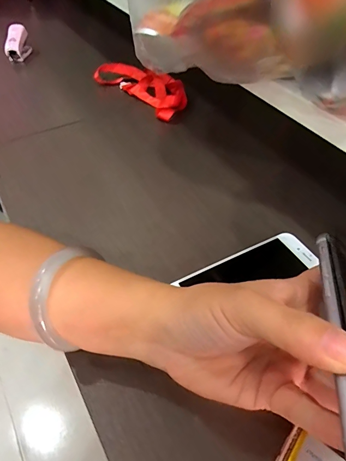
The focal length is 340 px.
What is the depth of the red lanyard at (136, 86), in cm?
49.3
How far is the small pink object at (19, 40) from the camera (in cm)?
57.2
